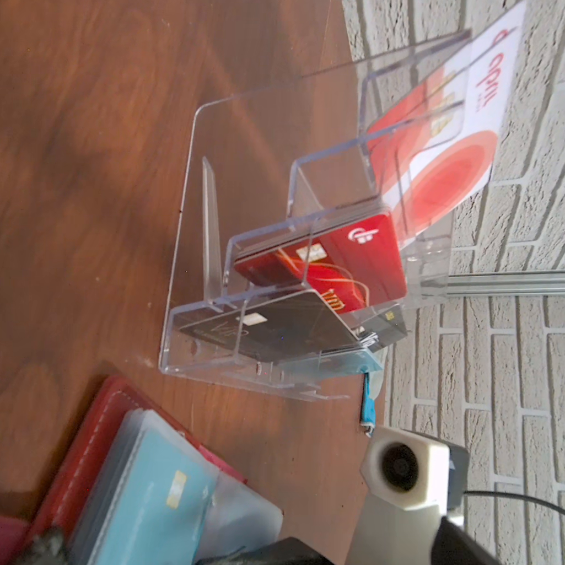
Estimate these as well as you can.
If you want to line up with the teal credit card near (x=143, y=529), is it a left or a right move?
A. left
B. right
Answer: A
Is the teal credit card near (x=143, y=529) still farther away than 3.5 centimetres along the line the tool tip is pointing?
A. No
B. Yes
Answer: A
